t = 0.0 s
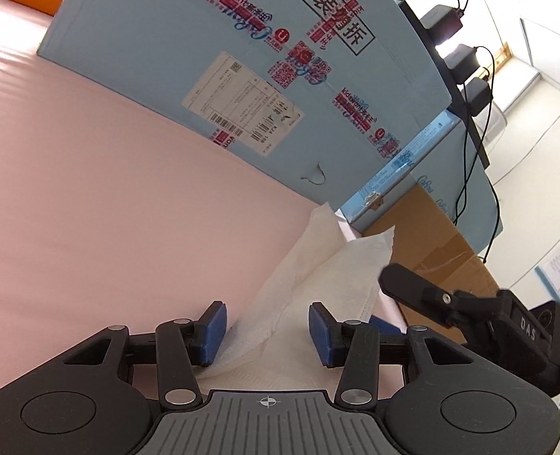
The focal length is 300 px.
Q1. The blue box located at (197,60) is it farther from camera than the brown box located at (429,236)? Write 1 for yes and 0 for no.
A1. 0

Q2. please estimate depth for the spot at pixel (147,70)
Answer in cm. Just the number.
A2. 24.8

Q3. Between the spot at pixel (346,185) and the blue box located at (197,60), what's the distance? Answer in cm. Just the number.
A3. 28.1

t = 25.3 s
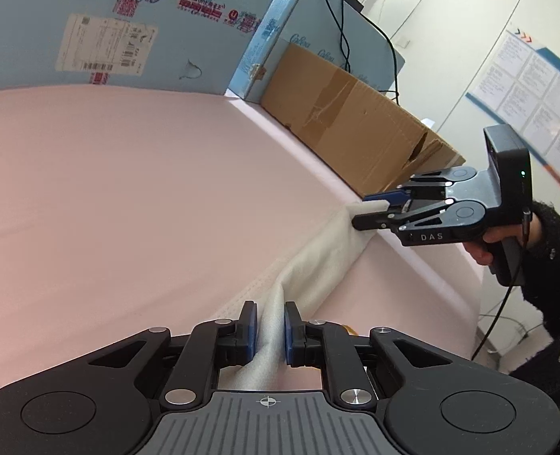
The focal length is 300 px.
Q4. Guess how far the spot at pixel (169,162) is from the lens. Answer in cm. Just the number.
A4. 25.6

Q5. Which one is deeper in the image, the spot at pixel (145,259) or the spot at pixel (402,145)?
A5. spot at pixel (402,145)

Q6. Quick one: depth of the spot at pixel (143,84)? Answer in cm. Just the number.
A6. 36.0

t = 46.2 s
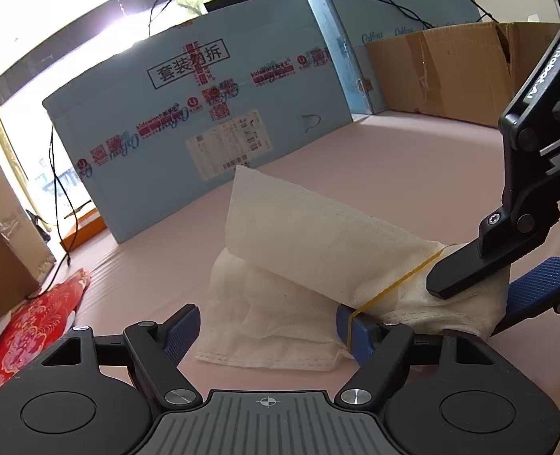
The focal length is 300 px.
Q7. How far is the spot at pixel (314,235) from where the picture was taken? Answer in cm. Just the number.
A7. 12.5

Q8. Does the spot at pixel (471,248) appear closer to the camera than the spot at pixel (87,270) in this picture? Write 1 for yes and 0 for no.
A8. 1

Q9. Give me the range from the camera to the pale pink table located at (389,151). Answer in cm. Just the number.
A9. 35.8

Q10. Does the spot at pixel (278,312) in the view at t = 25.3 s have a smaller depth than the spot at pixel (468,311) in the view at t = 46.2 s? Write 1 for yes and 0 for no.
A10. 0

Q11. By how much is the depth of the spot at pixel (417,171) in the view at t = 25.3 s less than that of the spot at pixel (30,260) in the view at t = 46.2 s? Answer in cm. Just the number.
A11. 7.5

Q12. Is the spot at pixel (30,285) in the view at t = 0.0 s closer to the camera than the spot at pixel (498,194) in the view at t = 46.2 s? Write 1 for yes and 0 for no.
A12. 1

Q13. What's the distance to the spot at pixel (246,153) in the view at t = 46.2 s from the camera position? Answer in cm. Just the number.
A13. 47.7

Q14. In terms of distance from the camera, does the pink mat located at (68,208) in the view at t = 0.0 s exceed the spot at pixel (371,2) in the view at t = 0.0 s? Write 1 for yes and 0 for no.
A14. 0

